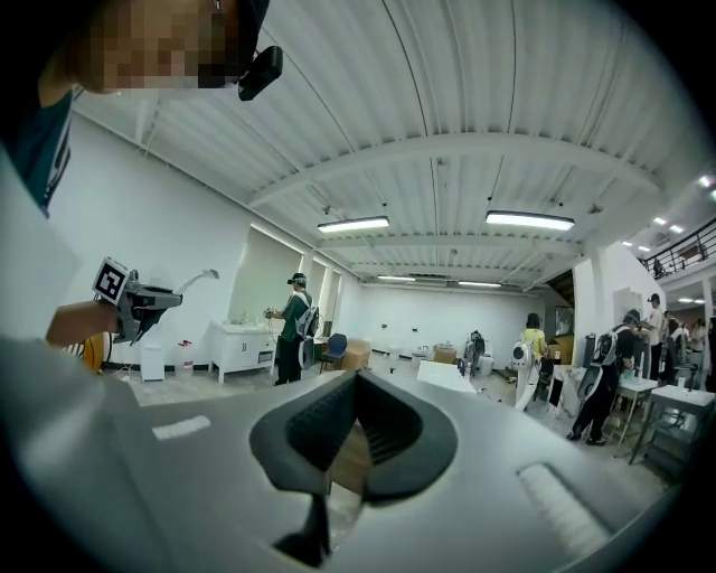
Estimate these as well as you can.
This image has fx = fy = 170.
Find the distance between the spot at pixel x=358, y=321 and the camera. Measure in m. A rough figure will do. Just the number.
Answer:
6.2
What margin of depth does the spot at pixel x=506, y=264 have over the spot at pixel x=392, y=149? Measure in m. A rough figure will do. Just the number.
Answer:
2.1
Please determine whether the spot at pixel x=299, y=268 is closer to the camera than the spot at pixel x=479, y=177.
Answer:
no
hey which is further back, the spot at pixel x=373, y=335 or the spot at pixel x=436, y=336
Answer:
spot at pixel x=373, y=335
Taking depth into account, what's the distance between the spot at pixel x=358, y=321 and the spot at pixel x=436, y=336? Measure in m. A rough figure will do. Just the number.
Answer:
2.8
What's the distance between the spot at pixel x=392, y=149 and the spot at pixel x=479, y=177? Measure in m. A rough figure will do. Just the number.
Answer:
1.1
